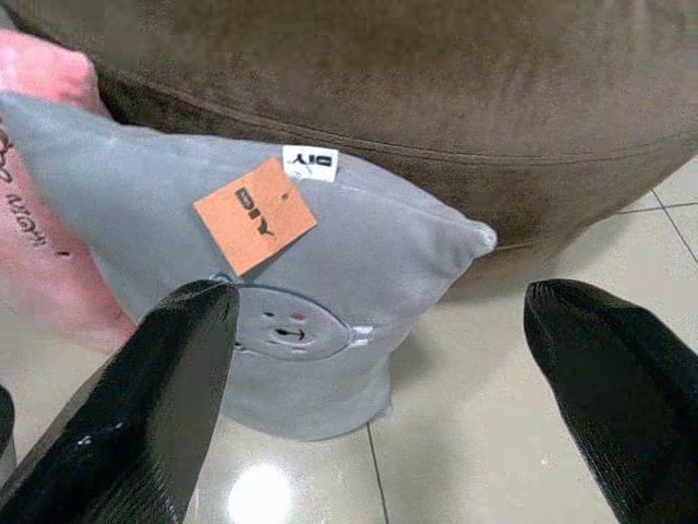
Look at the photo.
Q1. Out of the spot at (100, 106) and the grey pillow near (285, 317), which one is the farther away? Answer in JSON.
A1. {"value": "spot at (100, 106)"}

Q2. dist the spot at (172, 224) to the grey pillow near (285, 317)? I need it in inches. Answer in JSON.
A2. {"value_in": 3.1}

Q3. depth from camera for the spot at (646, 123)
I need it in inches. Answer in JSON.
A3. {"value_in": 12.2}

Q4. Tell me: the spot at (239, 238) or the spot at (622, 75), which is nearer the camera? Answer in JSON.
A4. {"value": "spot at (239, 238)"}

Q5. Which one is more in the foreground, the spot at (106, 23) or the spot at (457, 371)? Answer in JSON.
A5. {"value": "spot at (106, 23)"}

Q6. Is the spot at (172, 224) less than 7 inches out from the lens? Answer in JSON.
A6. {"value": false}

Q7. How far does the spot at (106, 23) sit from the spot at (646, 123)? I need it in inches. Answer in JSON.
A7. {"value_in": 14.6}

